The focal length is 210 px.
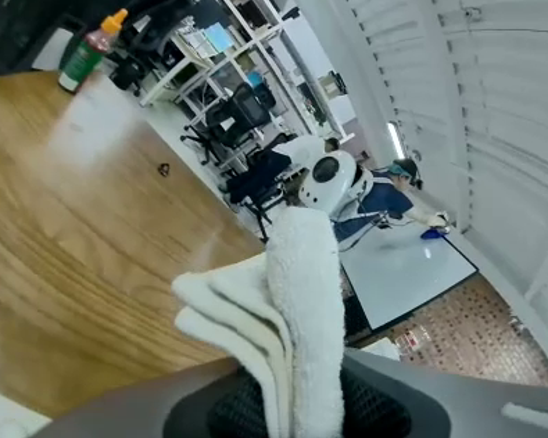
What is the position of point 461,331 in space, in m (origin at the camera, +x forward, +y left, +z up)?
(1.790, -2.370, -1.397)

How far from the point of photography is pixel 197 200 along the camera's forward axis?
54.1 centimetres

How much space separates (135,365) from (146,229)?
218 millimetres

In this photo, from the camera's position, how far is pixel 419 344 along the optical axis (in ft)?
6.167

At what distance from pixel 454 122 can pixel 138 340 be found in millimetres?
3054

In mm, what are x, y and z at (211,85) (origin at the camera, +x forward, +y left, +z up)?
(2809, 924, 1928)

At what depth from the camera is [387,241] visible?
167.0 cm

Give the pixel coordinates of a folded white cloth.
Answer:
[296,312]

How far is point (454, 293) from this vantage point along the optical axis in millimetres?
2173

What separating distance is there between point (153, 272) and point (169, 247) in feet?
0.226

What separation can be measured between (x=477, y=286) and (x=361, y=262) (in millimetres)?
2167

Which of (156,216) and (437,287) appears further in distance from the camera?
(437,287)

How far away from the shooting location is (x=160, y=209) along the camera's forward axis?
0.398 metres

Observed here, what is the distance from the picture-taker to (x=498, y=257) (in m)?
2.036

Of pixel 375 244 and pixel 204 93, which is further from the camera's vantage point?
pixel 204 93

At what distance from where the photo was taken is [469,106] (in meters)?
1.601

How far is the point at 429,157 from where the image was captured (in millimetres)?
2985

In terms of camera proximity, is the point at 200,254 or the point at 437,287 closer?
the point at 200,254
